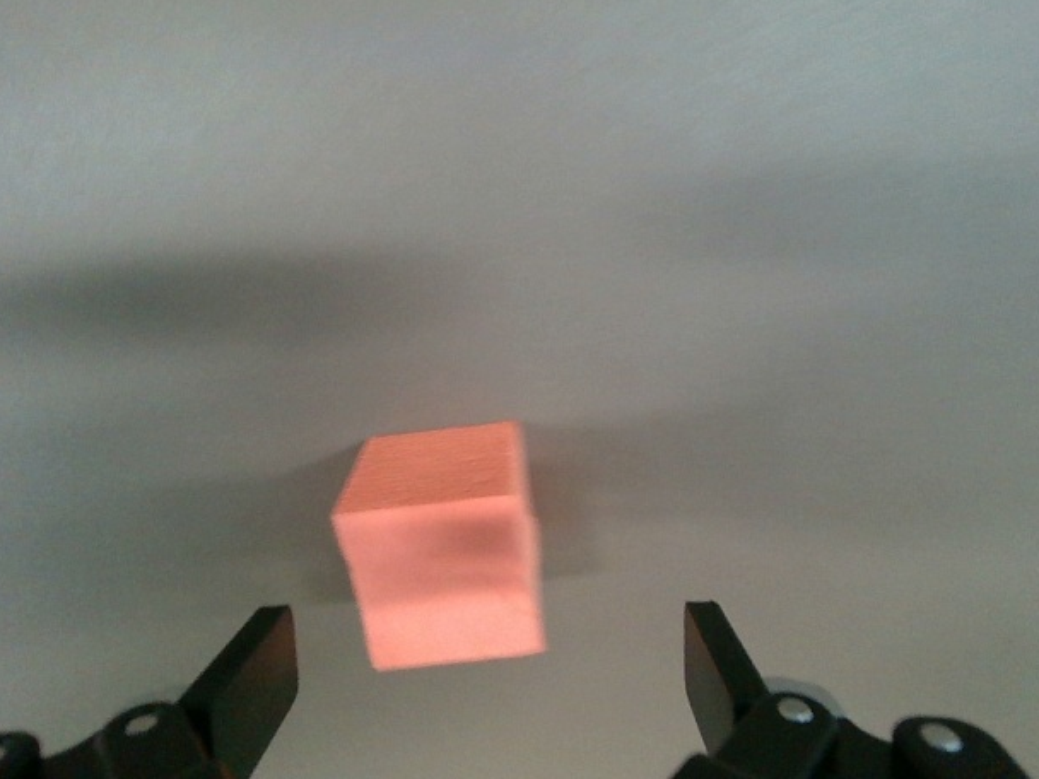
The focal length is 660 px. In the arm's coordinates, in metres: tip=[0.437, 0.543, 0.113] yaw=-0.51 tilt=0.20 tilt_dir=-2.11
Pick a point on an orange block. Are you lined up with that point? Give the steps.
Orange block: pixel (441, 544)
Spot straight below the gripper: (497, 525)
Gap right in the picture ≈ -0.018 m
Gap up in the picture ≈ -0.007 m
Picture right, in the arm's axes = (cos(yaw), sin(yaw)) = (cos(-0.51), sin(-0.51)) = (0.873, -0.488)
Picture up, in the arm's axes = (-sin(yaw), cos(yaw)) = (0.488, 0.873)
Move = gap right × picture right + gap up × picture up = -0.018 × (0.873, -0.488) + (-0.007) × (0.488, 0.873) = (-0.019, 0.003) m
Goal = tip + move = (0.437, 0.543) + (-0.019, 0.003) = (0.418, 0.546) m
Distance to move = √((-0.019)² + 0.003²) = 0.019 m
Lined up (within 0.02 m)? 0.019 < 0.02, so yes
